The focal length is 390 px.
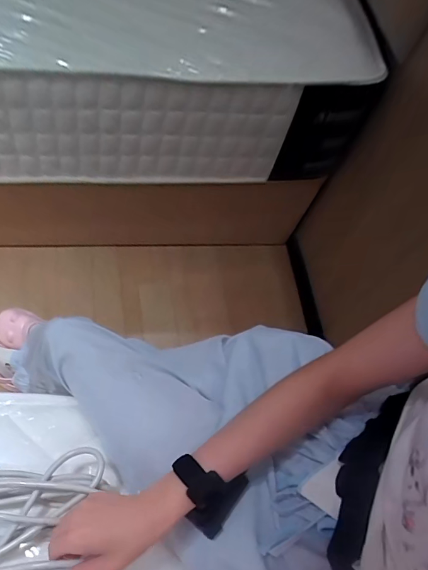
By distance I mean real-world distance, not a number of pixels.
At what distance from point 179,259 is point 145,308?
179 mm

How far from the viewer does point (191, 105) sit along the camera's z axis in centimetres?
96.7

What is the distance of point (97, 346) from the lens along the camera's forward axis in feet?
1.610

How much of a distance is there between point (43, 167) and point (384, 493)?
0.956m

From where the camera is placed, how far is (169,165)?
3.426 feet

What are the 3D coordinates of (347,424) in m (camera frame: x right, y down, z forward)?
(0.129, 0.147, 0.399)

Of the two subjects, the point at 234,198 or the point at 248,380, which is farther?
the point at 234,198

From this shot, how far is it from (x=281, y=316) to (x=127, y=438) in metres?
0.889

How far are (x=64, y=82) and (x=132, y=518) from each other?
2.766ft

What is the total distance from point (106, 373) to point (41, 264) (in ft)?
2.802

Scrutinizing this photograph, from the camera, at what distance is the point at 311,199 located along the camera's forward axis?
1268mm

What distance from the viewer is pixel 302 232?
1.355 metres

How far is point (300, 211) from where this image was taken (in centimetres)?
129.0

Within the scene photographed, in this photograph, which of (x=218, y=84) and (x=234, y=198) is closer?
(x=218, y=84)

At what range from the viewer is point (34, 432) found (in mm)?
435

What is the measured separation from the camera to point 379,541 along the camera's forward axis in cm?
29.7

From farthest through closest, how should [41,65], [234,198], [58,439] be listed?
[234,198]
[41,65]
[58,439]

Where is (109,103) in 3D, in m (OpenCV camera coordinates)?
(-0.233, -0.336, 0.919)

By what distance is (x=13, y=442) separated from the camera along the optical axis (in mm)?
417

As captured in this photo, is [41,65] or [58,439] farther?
[41,65]

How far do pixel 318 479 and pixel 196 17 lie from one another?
0.953 metres

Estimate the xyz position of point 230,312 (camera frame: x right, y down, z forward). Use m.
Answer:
(0.034, 0.112, 1.245)

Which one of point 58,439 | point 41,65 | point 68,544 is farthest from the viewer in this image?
point 41,65
